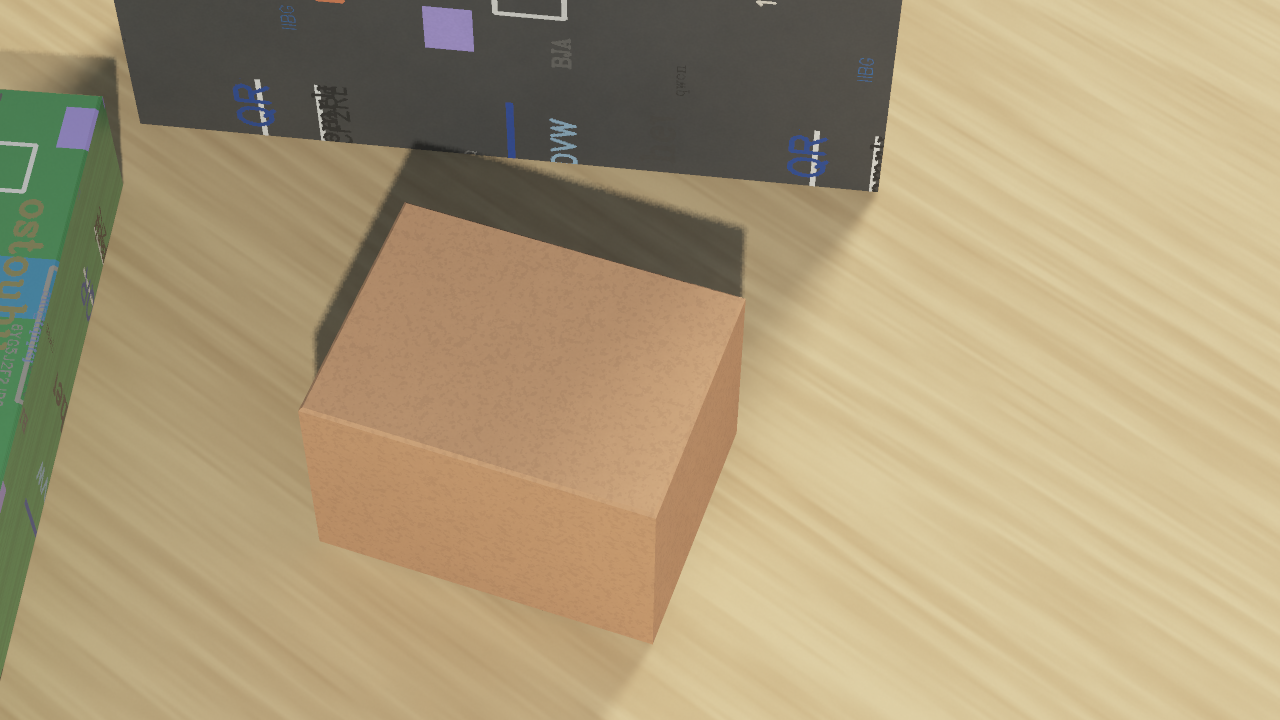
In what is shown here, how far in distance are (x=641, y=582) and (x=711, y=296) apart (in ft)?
0.228

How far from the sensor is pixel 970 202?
741mm

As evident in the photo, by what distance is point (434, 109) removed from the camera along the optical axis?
2.410 ft

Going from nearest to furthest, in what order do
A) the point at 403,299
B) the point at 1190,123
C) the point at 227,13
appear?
the point at 403,299, the point at 227,13, the point at 1190,123

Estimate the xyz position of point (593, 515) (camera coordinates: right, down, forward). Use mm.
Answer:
(-11, 35, 622)

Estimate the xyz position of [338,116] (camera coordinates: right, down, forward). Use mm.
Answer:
(-81, -66, 741)

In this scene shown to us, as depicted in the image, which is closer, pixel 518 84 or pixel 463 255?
pixel 463 255

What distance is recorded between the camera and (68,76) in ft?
2.507

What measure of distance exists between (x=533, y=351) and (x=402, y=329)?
0.031m

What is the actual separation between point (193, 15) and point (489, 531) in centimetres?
16.8

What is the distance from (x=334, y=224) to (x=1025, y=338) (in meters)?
0.185

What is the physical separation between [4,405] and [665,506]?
162mm

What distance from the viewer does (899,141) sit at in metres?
0.753

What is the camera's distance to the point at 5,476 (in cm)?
64.5

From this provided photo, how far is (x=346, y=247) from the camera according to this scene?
73.1 centimetres

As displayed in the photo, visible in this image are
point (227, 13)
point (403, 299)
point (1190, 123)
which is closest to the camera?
point (403, 299)

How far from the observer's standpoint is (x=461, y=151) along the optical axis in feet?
2.453

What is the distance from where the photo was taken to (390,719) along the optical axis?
0.650 m

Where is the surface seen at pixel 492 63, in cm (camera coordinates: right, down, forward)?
(-3.8, -7.7, 71.7)

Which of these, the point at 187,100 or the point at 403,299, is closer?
the point at 403,299

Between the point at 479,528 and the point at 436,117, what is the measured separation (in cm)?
14.0

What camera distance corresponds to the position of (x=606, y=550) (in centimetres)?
63.3
